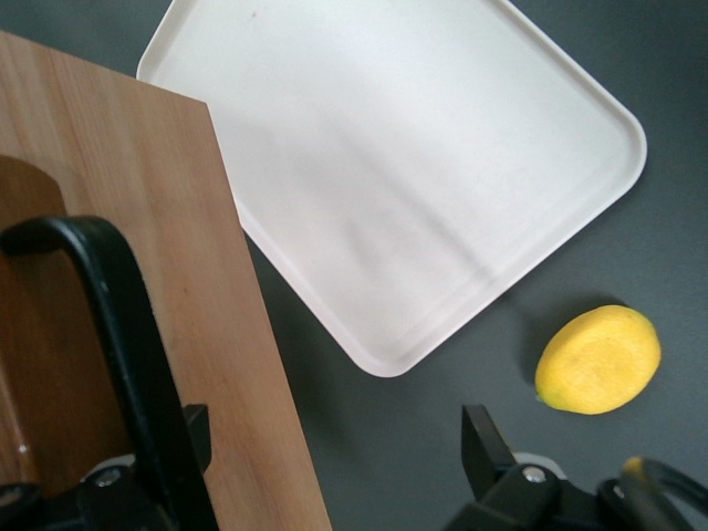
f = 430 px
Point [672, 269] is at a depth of 28 centimetres.
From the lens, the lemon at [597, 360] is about 27 centimetres away.
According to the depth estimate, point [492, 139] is 31 centimetres from the camera.
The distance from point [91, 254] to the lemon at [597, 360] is 28 centimetres.
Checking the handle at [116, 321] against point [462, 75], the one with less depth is the handle at [116, 321].
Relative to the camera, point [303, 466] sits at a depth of 21 centimetres.
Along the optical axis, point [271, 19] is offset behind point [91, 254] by 25 centimetres.
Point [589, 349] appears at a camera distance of 27 centimetres.
